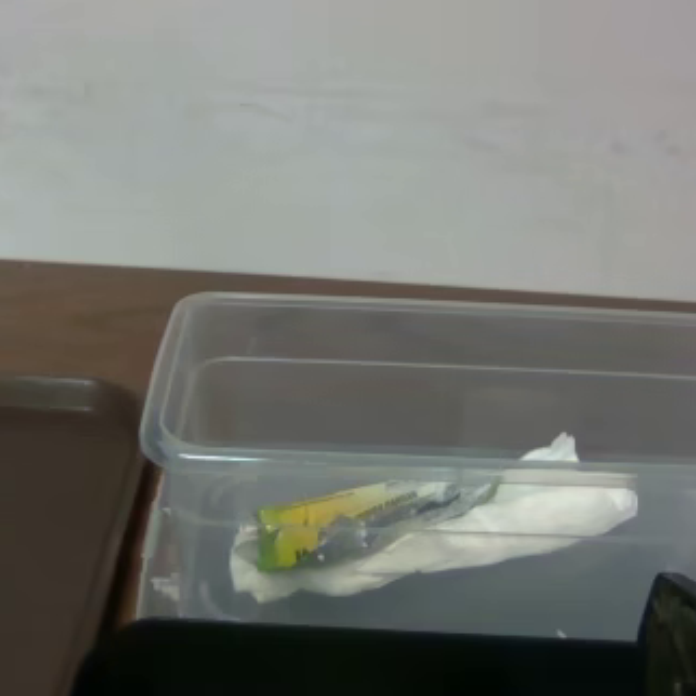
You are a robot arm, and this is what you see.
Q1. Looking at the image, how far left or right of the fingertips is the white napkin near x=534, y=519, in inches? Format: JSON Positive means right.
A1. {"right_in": 3.5}

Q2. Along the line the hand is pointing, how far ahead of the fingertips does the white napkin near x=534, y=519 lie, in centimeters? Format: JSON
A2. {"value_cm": 13.7}

